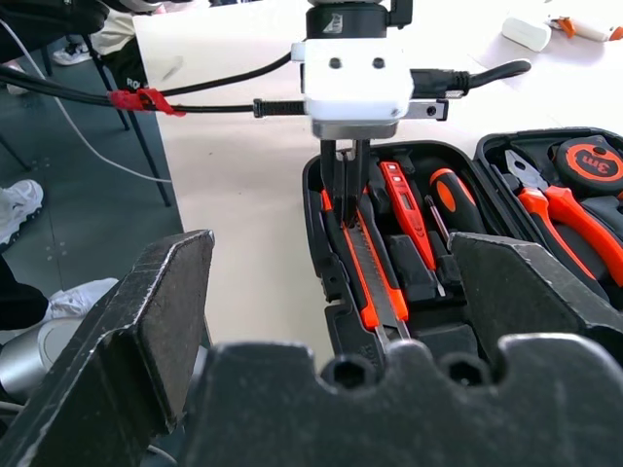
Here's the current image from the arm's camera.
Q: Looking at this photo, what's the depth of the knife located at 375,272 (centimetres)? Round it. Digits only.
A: 25
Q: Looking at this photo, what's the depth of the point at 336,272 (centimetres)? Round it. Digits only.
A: 25
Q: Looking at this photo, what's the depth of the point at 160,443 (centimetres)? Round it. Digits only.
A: 6
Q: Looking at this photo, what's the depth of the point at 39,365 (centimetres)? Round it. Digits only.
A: 34
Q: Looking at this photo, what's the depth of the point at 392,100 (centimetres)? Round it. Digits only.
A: 16
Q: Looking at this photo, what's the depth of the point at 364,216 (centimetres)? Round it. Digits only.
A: 27
